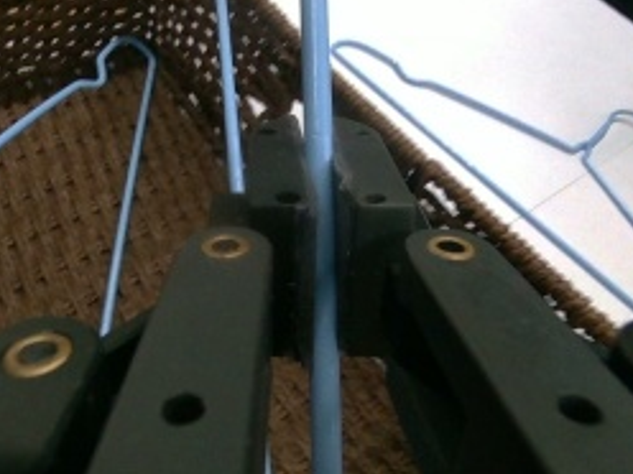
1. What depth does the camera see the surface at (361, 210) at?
88 millimeters, roughly.
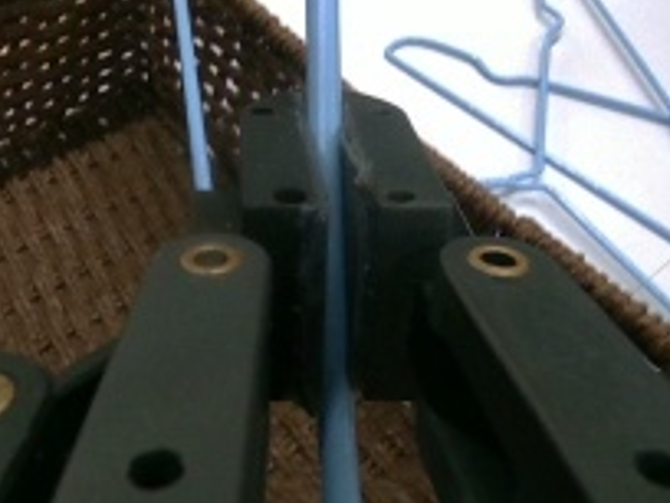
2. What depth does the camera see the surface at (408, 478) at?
283 millimeters, roughly.
